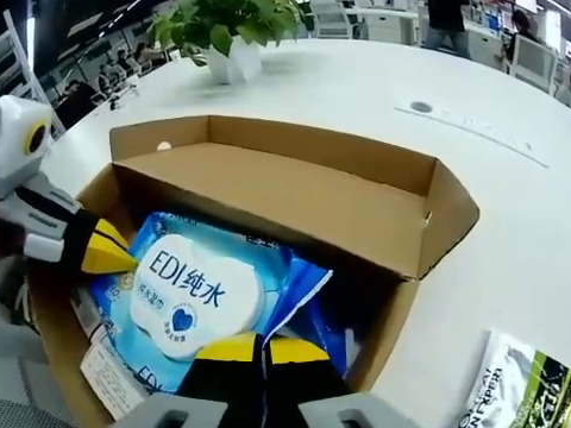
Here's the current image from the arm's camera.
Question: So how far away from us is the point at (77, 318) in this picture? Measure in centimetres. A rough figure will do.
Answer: approx. 16 centimetres

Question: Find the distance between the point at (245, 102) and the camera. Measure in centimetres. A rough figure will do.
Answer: approx. 47 centimetres

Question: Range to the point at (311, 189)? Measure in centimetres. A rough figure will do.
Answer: approx. 19 centimetres

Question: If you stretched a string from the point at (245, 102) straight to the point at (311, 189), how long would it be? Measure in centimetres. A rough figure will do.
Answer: approx. 37 centimetres

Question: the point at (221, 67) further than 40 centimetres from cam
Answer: yes

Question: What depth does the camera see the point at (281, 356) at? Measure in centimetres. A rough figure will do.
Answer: approx. 8 centimetres

